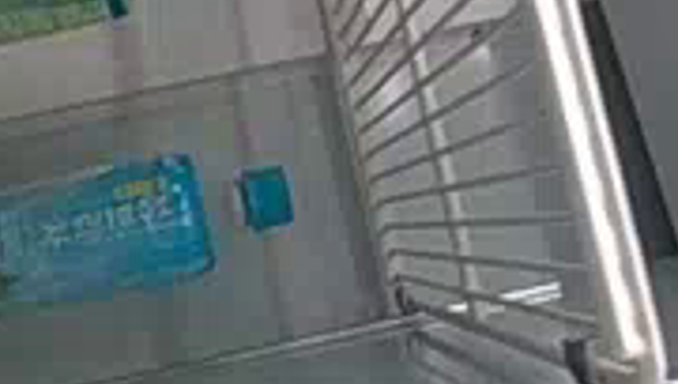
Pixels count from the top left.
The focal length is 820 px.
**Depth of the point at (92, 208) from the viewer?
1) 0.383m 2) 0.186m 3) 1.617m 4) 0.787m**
1

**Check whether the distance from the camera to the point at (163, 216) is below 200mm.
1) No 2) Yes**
1

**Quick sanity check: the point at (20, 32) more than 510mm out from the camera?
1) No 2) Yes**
1

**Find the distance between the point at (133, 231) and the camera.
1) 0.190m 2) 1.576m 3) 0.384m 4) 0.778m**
3

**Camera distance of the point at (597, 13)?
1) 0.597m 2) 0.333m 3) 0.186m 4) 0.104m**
1

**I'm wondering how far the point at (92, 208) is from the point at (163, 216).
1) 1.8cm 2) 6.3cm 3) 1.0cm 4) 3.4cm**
4

